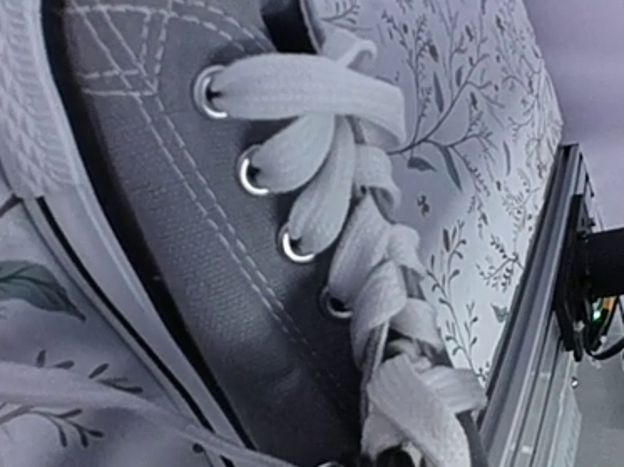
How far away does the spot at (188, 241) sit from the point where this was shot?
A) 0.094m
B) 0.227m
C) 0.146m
A
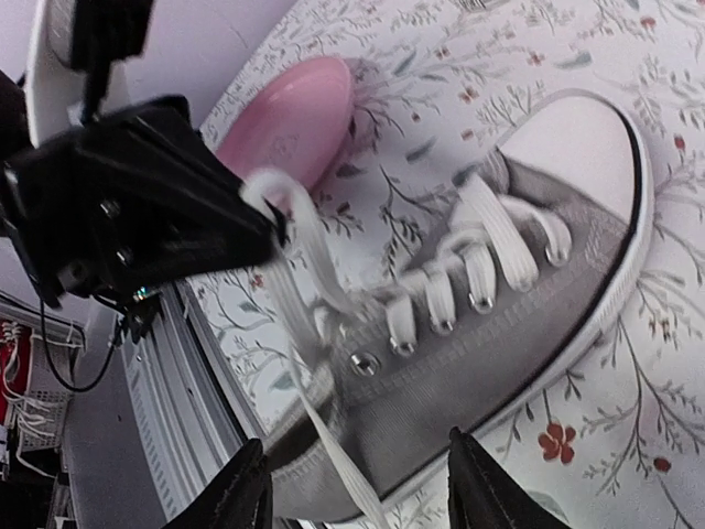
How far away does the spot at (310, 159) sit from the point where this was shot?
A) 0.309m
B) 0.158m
A
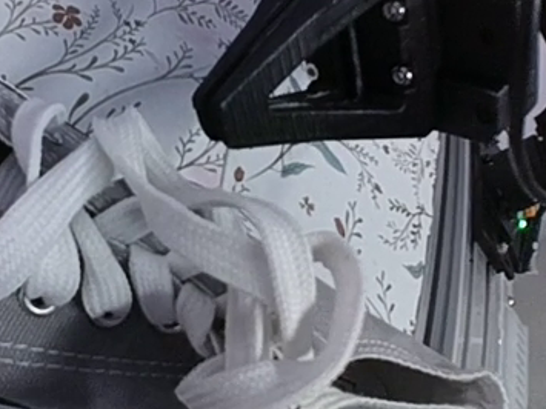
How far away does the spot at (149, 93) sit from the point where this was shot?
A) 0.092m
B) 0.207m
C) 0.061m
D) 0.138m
B
